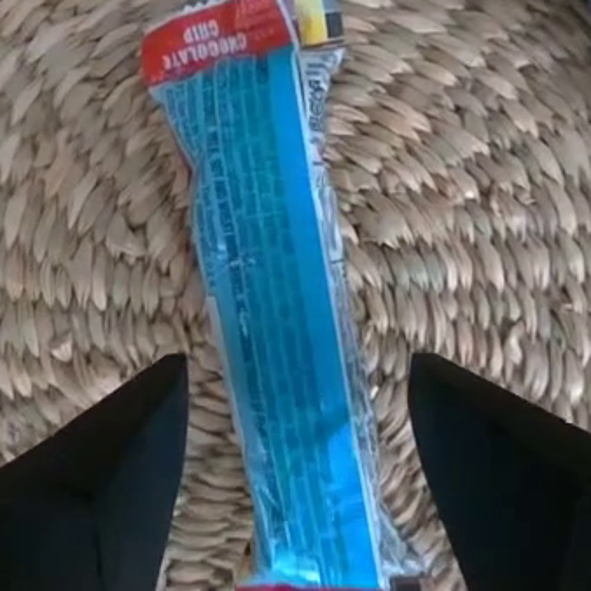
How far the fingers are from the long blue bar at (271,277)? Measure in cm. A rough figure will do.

2 centimeters

